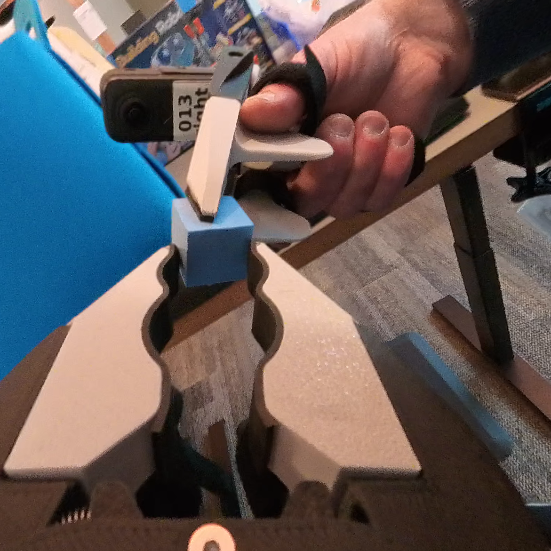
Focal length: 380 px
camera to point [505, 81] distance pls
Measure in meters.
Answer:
0.417 metres.
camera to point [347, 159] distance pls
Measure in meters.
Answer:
0.212 metres.
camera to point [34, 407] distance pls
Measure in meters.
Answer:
0.065 metres.
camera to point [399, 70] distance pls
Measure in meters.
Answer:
0.235 metres.
